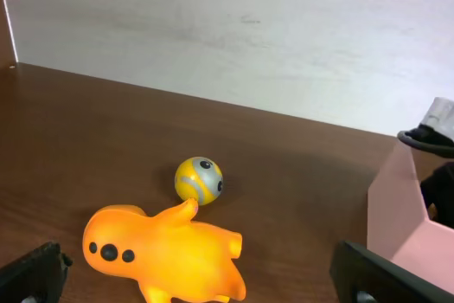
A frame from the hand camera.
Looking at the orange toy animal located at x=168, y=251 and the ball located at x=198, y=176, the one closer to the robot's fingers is the orange toy animal.
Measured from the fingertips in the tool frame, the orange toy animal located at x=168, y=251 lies 1.0 inches left, 3.4 inches down and 3.5 inches forward.
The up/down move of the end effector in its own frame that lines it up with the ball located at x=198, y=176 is 3.2 inches down.
